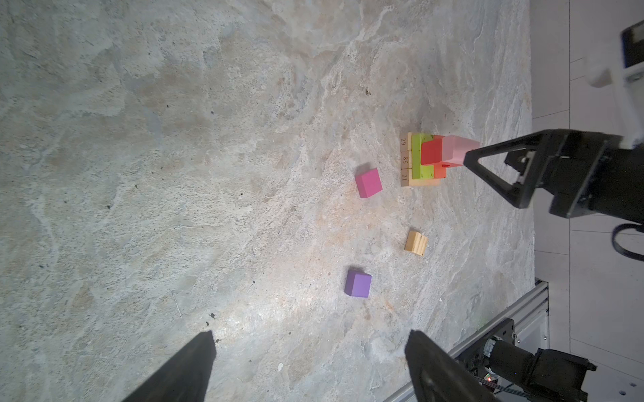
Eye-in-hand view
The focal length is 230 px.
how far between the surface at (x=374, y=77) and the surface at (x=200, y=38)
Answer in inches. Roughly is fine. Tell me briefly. 9 inches
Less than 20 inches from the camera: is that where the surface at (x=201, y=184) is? Yep.
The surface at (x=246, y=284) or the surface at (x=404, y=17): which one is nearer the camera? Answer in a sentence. The surface at (x=246, y=284) sits closer.
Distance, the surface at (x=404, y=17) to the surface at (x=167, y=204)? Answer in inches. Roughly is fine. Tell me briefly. Close to 16 inches.
